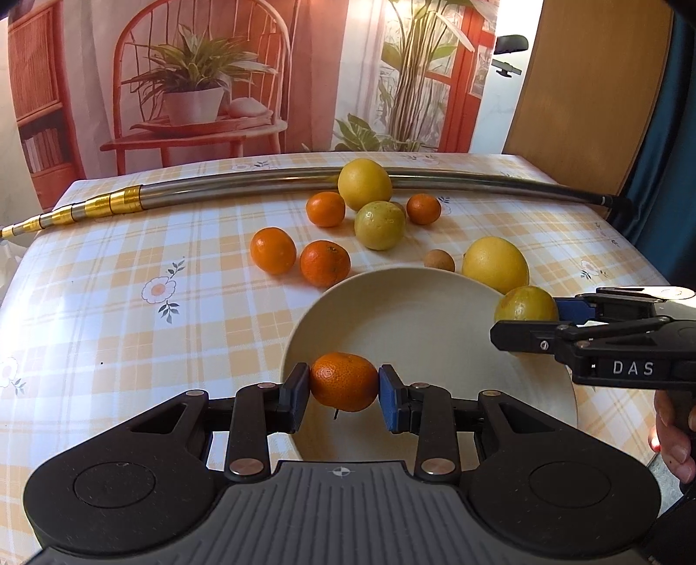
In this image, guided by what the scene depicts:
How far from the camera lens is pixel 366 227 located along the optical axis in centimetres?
28.5

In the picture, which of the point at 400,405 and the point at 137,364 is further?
the point at 137,364

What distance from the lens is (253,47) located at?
1.733ft

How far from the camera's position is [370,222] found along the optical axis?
0.28 metres

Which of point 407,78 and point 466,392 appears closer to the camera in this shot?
point 466,392

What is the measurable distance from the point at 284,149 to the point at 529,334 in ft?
2.40

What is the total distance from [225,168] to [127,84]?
0.44 metres

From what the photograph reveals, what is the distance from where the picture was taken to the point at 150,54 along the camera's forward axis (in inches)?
18.18

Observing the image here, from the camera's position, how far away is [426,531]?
4.2 centimetres

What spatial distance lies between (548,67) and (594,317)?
660 mm

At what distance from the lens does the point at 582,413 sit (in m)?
0.19

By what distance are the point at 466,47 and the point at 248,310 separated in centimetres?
80.4

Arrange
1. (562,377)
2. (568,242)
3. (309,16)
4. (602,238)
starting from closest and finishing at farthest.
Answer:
(562,377) < (568,242) < (602,238) < (309,16)

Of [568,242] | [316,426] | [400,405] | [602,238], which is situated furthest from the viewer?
[602,238]

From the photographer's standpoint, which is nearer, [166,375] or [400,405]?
[400,405]

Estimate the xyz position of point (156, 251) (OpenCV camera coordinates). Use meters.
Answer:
(-0.176, -0.040, 0.273)

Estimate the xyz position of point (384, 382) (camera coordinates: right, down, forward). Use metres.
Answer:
(0.017, 0.036, 0.127)

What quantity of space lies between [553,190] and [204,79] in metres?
0.73

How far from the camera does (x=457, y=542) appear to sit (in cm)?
3.9

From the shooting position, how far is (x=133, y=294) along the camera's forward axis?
0.23 meters

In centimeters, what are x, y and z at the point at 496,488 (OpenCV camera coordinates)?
(3.0, 3.8, 5.0)

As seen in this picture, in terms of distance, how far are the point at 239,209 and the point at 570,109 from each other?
2.352ft

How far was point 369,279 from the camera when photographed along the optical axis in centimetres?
23.5
